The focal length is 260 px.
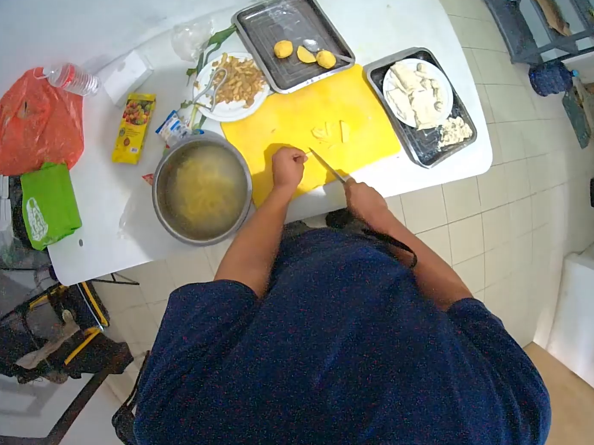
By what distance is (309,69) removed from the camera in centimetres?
66.6

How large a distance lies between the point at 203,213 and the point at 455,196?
1.483 m

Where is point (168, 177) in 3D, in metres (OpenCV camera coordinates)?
(-0.352, -0.124, 0.650)

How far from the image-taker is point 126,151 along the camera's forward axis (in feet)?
2.189

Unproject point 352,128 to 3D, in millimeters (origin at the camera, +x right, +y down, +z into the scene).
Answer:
(150, -260, 682)

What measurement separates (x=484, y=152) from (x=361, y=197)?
0.526 meters

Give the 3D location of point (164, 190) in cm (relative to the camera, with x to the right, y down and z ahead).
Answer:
(-35.9, -8.7, 64.6)

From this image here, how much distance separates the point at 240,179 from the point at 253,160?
62 millimetres

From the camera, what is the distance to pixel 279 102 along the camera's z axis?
0.663 meters

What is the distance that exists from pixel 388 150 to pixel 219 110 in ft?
1.625

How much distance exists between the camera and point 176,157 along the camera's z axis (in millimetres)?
648

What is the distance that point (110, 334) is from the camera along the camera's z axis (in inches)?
59.52

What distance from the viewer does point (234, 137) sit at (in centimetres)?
69.0

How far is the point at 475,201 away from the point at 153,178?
70.08 inches

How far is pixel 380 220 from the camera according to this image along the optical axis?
531 millimetres

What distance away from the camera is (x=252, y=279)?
372 millimetres

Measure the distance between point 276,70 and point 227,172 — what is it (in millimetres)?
319

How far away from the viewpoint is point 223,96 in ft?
2.171
